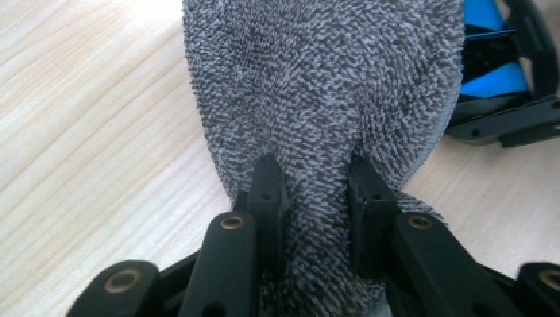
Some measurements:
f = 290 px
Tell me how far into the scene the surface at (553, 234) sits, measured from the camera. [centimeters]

Looks like 13.4 cm.

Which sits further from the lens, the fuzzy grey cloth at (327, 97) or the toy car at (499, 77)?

Probably the toy car.

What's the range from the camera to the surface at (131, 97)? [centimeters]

Its depth is about 15.3 cm.

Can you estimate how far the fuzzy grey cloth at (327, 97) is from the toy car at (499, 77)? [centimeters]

It comes to 8.8 cm.

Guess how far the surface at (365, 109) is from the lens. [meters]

I'd estimate 0.089 m.

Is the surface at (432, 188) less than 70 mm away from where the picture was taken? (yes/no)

No.

